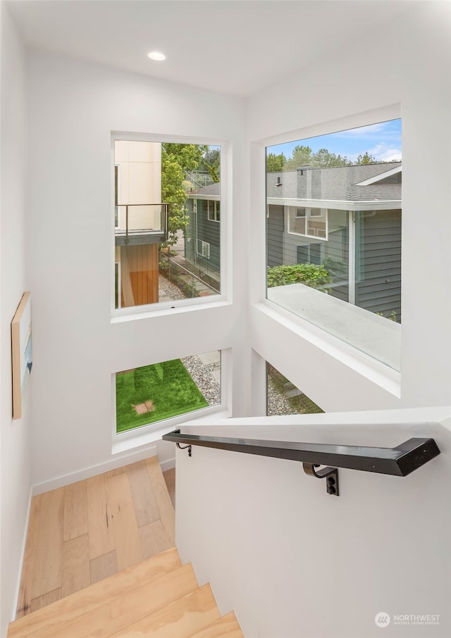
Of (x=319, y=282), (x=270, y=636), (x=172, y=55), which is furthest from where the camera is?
(x=319, y=282)

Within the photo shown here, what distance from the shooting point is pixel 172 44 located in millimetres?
2375

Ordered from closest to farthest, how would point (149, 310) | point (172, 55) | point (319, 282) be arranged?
point (172, 55)
point (319, 282)
point (149, 310)

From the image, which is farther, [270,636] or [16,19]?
[16,19]

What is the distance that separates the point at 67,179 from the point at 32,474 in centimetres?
233

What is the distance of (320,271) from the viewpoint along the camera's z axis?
303 cm

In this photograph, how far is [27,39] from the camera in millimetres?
2449

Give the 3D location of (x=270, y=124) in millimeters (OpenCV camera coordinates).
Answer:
(370, -1581, 3176)

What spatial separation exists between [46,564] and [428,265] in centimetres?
299

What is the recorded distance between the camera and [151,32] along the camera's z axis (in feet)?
7.32

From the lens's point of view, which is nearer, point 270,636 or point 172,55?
point 270,636

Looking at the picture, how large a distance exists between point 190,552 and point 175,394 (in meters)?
1.86

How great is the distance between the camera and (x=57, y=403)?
3146 mm

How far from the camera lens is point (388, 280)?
2.37 m

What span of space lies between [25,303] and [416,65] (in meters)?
2.51

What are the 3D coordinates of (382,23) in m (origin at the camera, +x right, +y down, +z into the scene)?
(0.81, -1.52, 2.01)

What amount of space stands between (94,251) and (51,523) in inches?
82.5

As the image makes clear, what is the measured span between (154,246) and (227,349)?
4.20ft

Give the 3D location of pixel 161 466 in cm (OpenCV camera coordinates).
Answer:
(-61, 142, 374)

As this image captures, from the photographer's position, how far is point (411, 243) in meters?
2.00

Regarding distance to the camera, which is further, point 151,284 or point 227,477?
point 151,284

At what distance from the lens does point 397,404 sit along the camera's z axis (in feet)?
7.15

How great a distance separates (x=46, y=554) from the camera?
2.68 m
